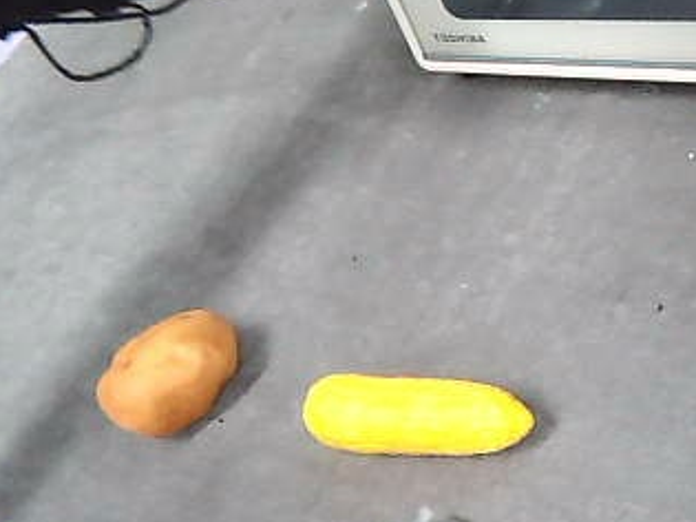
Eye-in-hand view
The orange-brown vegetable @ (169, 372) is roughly 6.3 centimetres across.
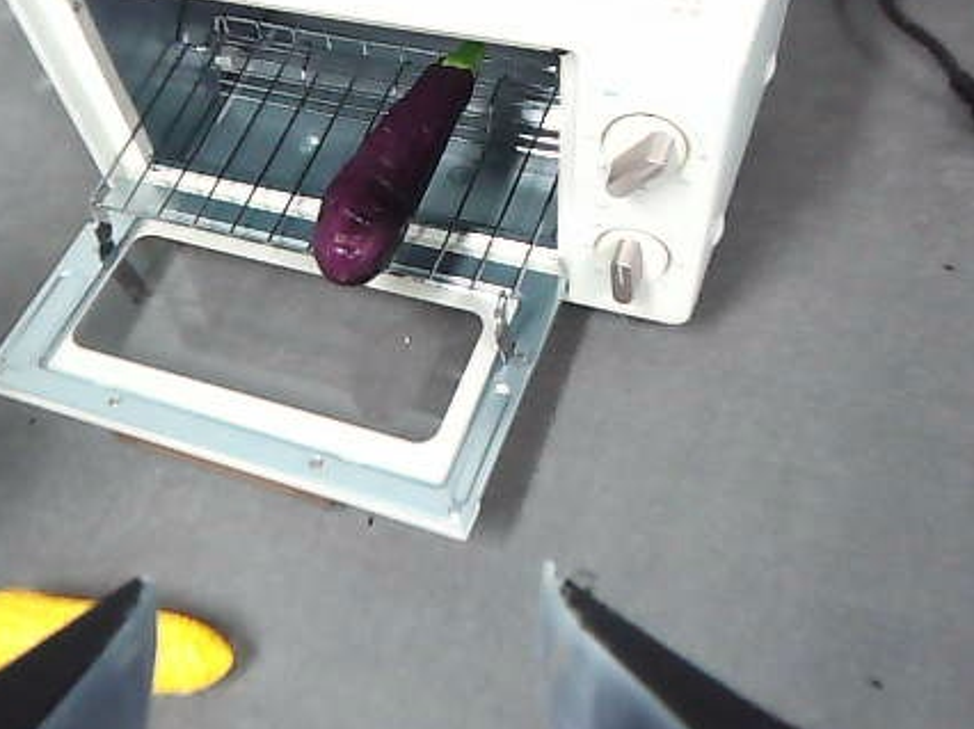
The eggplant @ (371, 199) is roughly 4.0 centimetres across.
